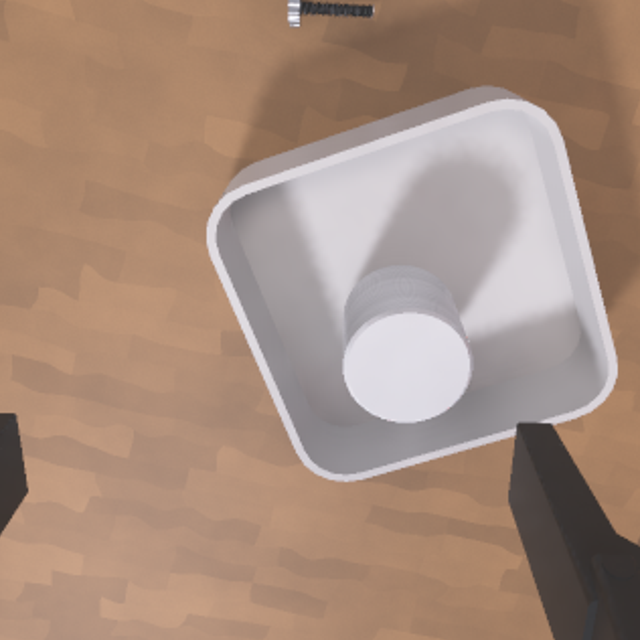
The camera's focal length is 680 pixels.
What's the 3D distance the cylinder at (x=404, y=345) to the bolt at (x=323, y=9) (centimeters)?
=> 13.1 centimeters
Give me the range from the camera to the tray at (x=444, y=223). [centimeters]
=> 28.8 centimeters
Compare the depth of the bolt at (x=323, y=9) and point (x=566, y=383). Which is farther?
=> Point (x=566, y=383)
